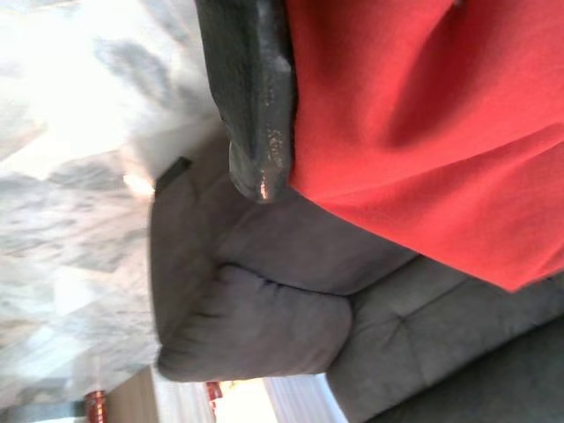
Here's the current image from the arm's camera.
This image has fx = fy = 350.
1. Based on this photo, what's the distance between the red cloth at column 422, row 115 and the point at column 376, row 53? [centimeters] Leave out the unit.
1.4
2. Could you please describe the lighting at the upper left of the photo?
Very bright and washed out
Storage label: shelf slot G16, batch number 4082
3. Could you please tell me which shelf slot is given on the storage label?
The shelf slot on the label is G16.
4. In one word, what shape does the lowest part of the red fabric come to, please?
Point
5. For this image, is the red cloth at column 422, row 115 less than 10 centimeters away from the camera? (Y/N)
Y
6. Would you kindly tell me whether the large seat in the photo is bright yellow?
No, it's dark grey.
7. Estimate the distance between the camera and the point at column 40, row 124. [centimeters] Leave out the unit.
75.1
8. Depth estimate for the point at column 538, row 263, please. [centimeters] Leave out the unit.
10.3
